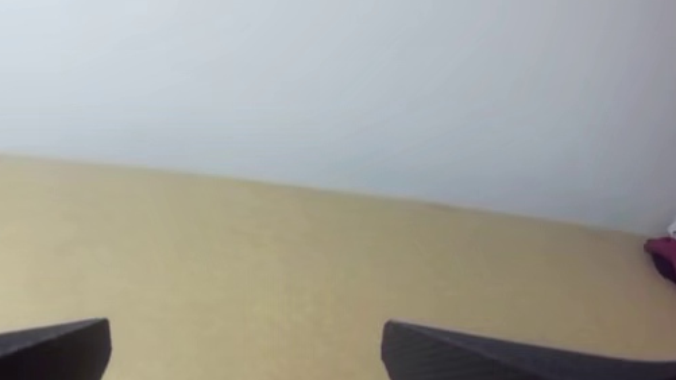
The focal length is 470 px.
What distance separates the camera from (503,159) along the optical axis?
76.1 cm

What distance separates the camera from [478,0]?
0.651 m

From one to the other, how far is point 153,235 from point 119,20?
0.342m

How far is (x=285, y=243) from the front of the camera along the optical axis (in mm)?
425

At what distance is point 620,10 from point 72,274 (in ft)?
3.068

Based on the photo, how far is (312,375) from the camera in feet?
0.885

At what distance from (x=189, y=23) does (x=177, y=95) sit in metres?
0.101

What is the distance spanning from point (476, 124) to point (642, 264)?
0.363 m

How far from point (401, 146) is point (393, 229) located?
22.1 cm

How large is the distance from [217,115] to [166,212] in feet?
0.765

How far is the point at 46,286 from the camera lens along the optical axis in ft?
0.895

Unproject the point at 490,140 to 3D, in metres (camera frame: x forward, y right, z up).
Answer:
(0.742, 0.254, 0.082)

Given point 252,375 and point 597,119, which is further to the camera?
point 597,119

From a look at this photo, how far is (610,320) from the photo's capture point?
0.432m

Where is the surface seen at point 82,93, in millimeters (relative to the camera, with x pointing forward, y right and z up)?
(564, -345, 139)

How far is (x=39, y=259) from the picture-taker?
297mm

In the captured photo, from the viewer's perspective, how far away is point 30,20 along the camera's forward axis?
1.673ft

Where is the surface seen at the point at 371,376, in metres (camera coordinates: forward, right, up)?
(0.281, 0.025, -0.118)

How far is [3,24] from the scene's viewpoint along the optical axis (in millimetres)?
500

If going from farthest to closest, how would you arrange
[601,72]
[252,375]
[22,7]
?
[601,72] → [22,7] → [252,375]

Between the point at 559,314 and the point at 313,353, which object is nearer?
the point at 313,353

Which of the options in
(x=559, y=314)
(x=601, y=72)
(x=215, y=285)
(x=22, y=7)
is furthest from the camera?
(x=601, y=72)

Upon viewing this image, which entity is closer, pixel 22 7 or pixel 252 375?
pixel 252 375
